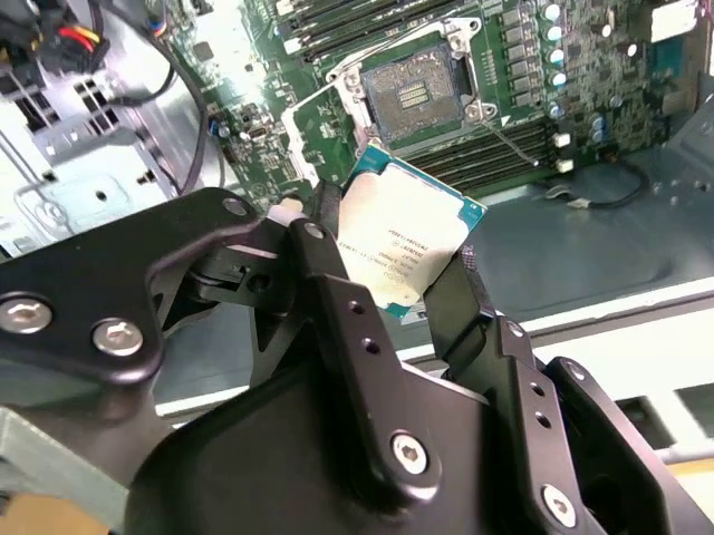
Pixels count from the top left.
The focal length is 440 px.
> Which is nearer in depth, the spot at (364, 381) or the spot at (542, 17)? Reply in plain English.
Of the spot at (364, 381) and the spot at (542, 17), the shallower in depth is the spot at (364, 381).
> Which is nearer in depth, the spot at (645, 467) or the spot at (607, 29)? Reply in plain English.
Of the spot at (645, 467) and the spot at (607, 29), the shallower in depth is the spot at (645, 467).
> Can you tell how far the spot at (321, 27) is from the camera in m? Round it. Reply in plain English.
The distance from the camera to the spot at (321, 27) is 0.27 m.
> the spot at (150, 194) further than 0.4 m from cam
no
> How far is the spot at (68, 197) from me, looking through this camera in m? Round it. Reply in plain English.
Relative to the camera, the spot at (68, 197) sits at a depth of 0.26 m.
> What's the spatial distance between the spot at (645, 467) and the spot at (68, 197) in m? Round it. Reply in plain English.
distance from the spot at (645, 467) to the spot at (68, 197) is roughly 0.30 m
